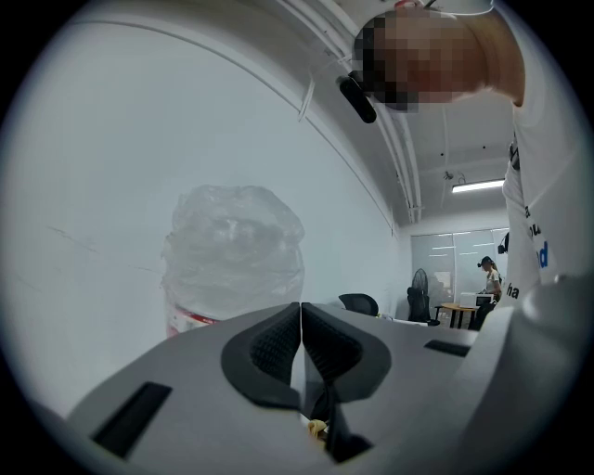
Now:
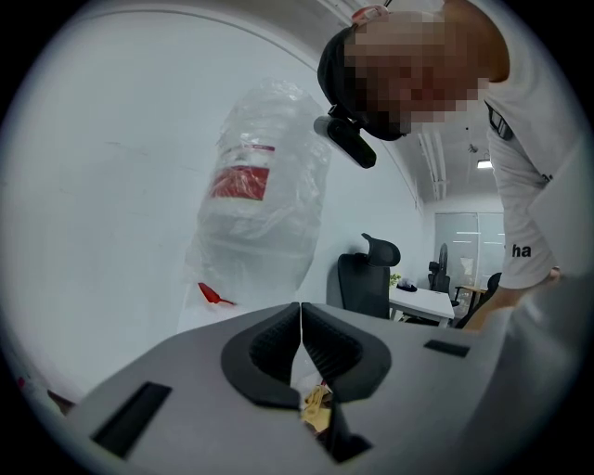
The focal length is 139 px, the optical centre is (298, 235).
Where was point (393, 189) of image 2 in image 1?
[371, 226]
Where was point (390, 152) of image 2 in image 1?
[365, 186]
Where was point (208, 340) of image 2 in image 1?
on the gripper
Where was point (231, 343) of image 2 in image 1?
on the gripper
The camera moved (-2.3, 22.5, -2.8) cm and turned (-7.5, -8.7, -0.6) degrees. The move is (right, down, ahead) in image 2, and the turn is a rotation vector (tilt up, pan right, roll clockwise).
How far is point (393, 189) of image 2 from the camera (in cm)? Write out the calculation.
Same point in image 1: (371, 226)
Lens distortion: too large to triangulate
Depth by eye: about 127.6 cm
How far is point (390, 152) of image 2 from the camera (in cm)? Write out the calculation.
Same point in image 1: (365, 186)
Lens distortion: too large to triangulate
Depth by eye: about 126.7 cm
